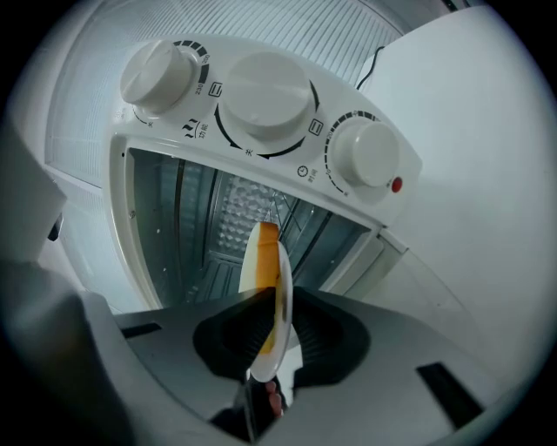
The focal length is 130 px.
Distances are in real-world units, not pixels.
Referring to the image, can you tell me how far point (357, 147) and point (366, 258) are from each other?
100 mm

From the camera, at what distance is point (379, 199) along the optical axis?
0.261ft

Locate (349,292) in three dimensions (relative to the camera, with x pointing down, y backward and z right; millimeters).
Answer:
(78, -126, 77)

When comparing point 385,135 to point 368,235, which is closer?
point 385,135

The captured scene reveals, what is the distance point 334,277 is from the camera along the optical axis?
0.13 meters

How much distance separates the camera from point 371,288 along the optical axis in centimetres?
11.0

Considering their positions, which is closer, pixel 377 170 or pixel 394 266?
pixel 377 170

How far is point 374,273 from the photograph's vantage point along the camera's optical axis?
0.11 metres

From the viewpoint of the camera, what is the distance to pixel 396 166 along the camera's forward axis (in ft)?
0.20

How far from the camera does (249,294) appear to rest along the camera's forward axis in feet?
0.28

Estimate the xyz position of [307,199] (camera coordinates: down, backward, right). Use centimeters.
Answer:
(-1.4, -7.9, 1.7)

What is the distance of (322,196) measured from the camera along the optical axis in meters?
0.08

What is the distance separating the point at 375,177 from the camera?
0.06 meters

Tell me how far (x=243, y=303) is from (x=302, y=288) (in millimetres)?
47

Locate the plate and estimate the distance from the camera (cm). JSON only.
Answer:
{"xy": [281, 292], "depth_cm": 9.8}

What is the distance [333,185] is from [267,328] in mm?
117

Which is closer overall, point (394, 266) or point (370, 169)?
point (370, 169)
